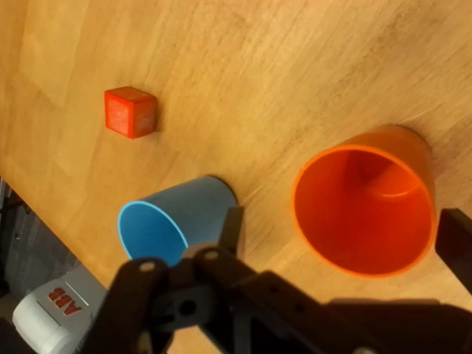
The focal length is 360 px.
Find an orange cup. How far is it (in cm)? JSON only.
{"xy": [363, 190], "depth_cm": 26.8}
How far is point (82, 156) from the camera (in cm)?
42.8
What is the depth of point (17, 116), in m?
0.462
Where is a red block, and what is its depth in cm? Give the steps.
Pixel: (130, 103)
Opposite edges: (105, 112), (155, 112)
Apparent size = 155 − 105 = 50 px
Physical size ≈ 4.5 cm
Depth = focal length × physical size ÷ apparent size = 360 × 4.5 ÷ 50 = 32.4 cm
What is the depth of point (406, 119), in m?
0.240
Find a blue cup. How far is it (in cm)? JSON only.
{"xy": [189, 227], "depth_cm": 27.0}
